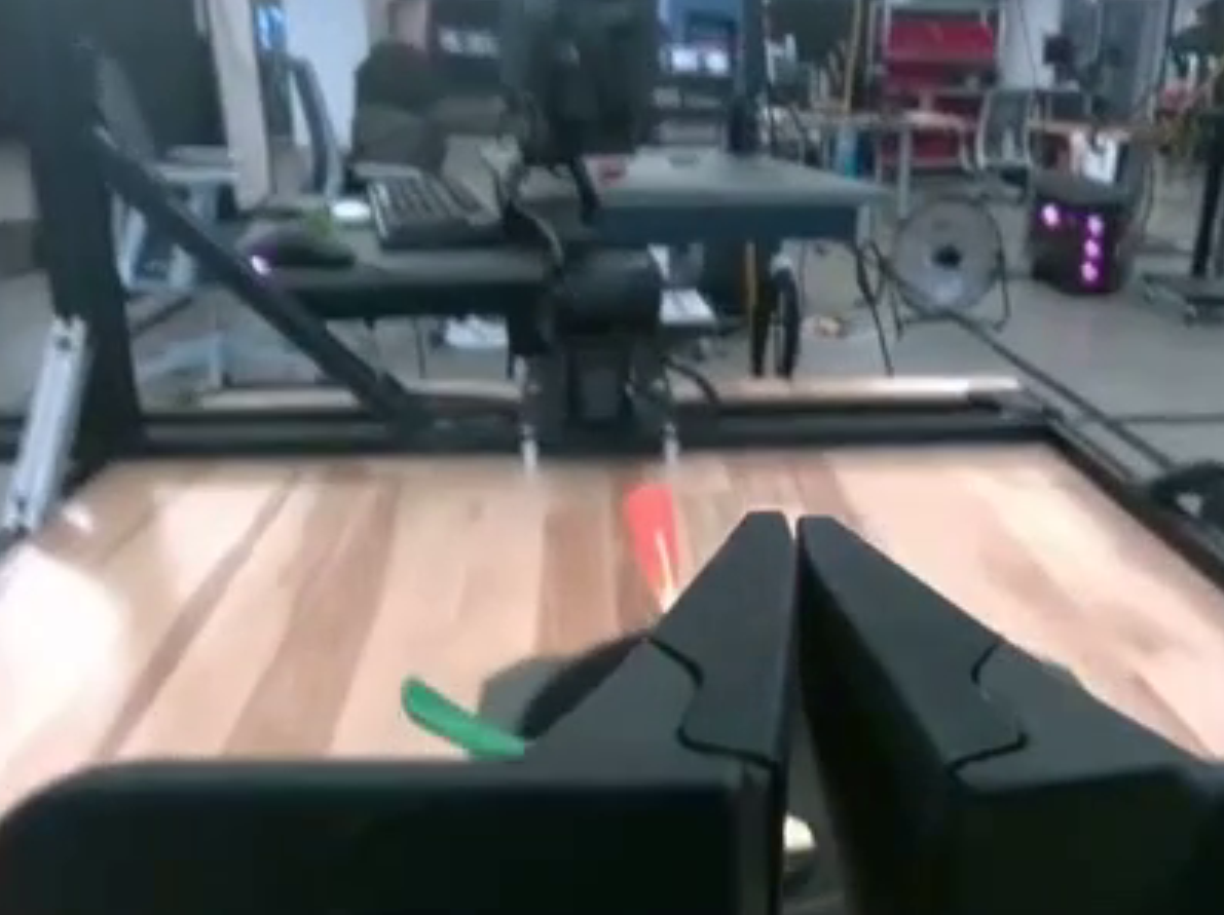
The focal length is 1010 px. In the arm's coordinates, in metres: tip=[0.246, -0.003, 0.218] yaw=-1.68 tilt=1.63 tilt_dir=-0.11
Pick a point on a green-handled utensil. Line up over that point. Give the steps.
Green-handled utensil: at (451, 719)
Where the gripper would land: below the picture
Offset right in the picture ≈ -0.084 m
Offset up in the picture ≈ 0.174 m
Picture right, in the arm's axes = (cos(yaw), sin(yaw)) = (cos(-1.68), sin(-1.68)) = (-0.109, -0.994)
Picture up, in the arm's axes = (-sin(yaw), cos(yaw)) = (0.994, -0.109)
Move = offset right · picture right + offset up · picture up = -0.084 · (-0.109, -0.994) + 0.174 · (0.994, -0.109) = (0.182, 0.065) m
New position = tip + move = (0.246, -0.003) + (0.182, 0.065) = (0.428, 0.062) m
Length of the move = √(0.182² + 0.065²) = 0.193 m
Lined up to begin with (within 0.02 m)? 0.193 ≥ 0.02, so no
